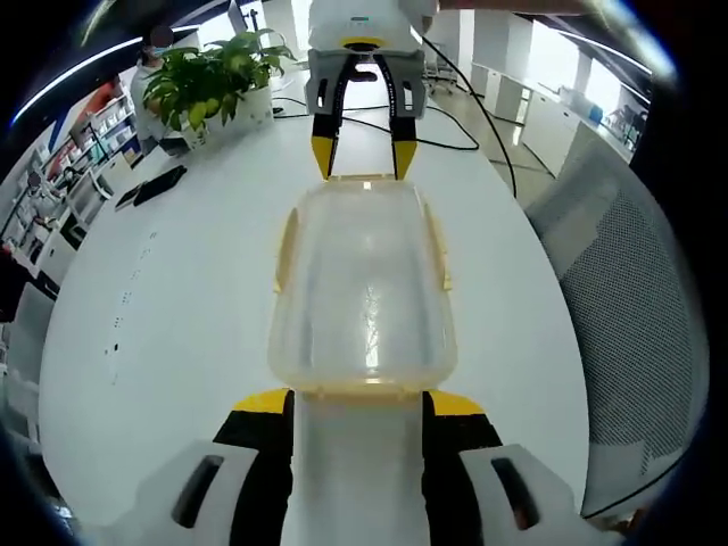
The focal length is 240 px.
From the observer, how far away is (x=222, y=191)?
343mm

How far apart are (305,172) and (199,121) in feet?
1.018

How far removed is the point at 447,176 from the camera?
0.323m

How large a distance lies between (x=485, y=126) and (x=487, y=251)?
315.7 centimetres

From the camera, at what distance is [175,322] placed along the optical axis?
217mm

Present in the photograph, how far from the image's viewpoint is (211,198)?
33.6 cm

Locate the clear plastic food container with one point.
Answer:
[362, 290]

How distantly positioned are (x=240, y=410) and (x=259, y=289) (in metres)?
0.169

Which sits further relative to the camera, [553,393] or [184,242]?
[184,242]

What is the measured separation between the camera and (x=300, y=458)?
14.9 centimetres

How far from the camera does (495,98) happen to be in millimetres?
2229

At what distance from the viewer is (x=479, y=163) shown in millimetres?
350

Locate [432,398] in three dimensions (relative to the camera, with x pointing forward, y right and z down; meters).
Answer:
(0.095, 0.032, 0.052)

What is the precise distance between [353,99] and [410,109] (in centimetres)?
56.9

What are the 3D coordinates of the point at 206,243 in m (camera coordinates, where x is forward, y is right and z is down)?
(0.278, -0.210, -0.051)

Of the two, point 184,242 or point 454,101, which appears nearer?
point 184,242

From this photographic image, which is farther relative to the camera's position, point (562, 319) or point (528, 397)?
point (562, 319)

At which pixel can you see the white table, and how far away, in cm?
[171, 341], 20.5 cm

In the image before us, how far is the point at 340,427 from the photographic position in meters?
0.164
